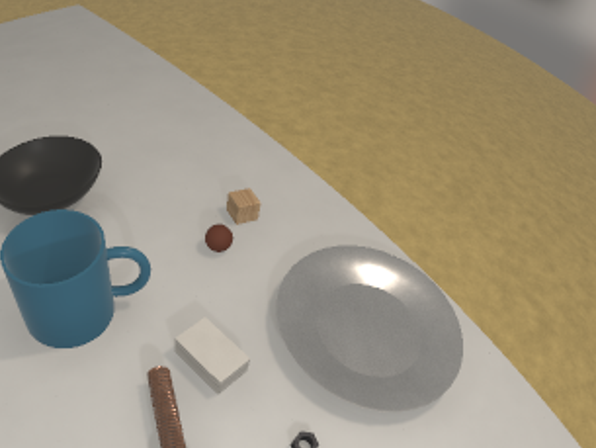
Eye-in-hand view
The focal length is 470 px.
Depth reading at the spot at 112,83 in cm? It's roughly 74.0 centimeters from the lens.
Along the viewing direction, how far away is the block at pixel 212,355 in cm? It's about 37.7 centimeters away.
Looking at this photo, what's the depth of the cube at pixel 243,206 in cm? The depth is 51.5 centimeters.
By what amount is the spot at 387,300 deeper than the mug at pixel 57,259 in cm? About 8.2 centimeters.
